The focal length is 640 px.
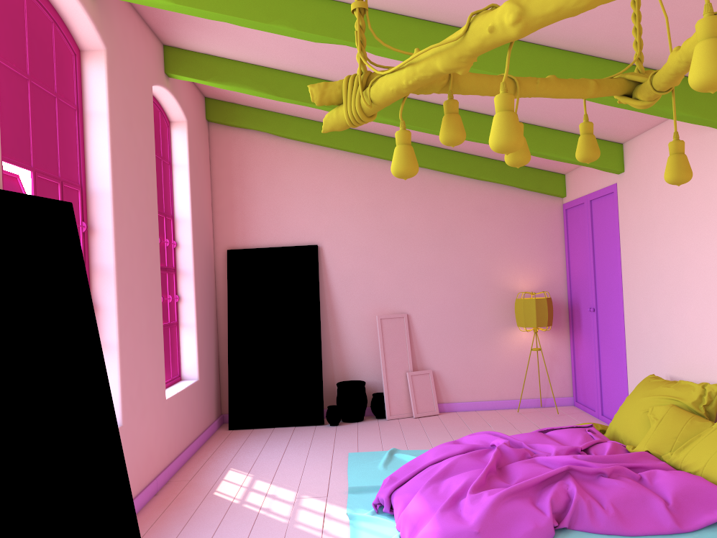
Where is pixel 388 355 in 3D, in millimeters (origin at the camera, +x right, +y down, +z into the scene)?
(376, 1078, 7918)

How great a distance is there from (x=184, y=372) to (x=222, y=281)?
1469 mm

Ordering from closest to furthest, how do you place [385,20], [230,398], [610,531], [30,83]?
[610,531] → [30,83] → [385,20] → [230,398]

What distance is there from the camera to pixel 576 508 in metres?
3.63

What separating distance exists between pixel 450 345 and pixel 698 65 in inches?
267

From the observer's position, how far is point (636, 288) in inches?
243

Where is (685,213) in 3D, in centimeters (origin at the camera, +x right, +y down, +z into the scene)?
(266, -45, 519)

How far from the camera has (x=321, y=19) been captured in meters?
4.49

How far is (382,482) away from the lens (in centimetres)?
481

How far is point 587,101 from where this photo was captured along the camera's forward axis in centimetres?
539

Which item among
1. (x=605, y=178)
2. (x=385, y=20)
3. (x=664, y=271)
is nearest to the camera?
(x=385, y=20)

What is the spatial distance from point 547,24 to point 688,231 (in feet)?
13.3

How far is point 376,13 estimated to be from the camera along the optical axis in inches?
177

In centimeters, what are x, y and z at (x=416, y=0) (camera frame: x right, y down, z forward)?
(38, -177, 423)

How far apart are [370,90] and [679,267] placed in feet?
13.3

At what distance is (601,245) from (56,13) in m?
5.62

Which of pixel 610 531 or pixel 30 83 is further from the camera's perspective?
pixel 30 83

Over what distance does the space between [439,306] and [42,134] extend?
17.1ft

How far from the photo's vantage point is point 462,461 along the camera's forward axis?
4.45 meters

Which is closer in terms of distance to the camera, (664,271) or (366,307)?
(664,271)

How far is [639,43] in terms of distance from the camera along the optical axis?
108 inches

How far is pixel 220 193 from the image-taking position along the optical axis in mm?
8155

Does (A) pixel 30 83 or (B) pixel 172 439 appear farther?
(B) pixel 172 439
